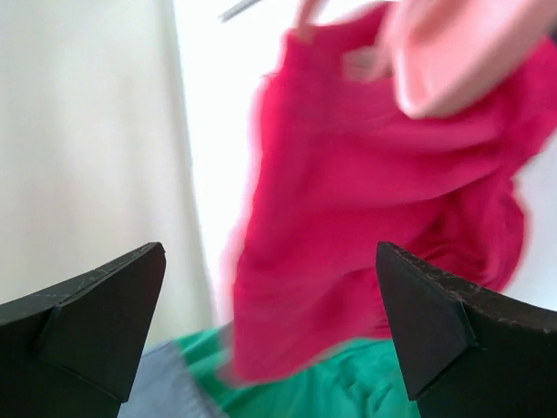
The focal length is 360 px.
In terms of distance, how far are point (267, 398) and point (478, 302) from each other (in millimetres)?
457

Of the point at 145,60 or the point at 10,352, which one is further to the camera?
the point at 145,60

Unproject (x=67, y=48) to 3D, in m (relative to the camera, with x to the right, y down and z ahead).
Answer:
(-0.357, -0.271, 0.603)

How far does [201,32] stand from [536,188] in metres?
0.604

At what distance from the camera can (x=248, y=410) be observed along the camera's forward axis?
449 mm

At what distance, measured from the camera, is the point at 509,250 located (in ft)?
1.047

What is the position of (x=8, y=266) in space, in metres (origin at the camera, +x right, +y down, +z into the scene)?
(-0.407, 0.087, 0.534)

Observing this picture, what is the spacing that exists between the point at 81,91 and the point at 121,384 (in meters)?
0.637

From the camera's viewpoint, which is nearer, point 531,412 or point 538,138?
point 531,412

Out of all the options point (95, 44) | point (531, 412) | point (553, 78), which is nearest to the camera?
point (531, 412)

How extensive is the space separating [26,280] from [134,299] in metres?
0.553

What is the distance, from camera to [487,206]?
328 millimetres

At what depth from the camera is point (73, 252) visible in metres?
0.597

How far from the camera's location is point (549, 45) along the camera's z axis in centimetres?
29.2

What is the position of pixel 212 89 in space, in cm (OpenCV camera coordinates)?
(-12.2, -22.2, 66.6)

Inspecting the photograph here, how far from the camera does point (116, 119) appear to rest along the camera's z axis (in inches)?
25.87

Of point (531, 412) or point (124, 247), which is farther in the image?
point (124, 247)

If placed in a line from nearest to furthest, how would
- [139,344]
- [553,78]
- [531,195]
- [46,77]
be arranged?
[139,344]
[553,78]
[531,195]
[46,77]

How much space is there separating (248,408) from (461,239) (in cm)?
33.0

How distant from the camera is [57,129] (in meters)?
0.589

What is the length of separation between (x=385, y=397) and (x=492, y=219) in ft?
0.793

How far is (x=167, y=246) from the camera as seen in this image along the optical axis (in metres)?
0.715

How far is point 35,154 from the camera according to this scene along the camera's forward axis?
565mm
